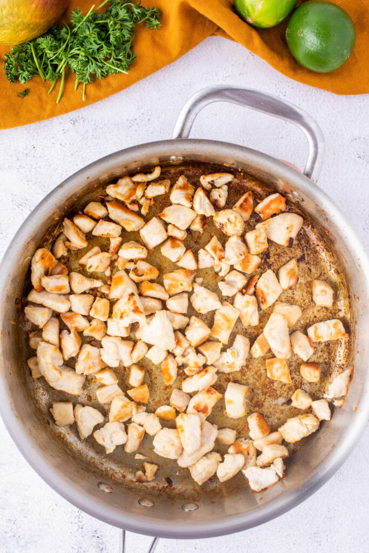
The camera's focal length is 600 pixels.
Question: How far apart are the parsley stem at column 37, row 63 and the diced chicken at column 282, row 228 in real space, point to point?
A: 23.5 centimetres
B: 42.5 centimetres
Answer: A

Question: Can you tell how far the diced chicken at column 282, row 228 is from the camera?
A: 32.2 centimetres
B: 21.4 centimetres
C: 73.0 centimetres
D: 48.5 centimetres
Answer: D

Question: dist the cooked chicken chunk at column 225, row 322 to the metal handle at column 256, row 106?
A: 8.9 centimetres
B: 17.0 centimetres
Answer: B

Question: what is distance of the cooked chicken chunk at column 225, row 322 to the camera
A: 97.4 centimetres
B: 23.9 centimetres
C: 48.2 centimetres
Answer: C

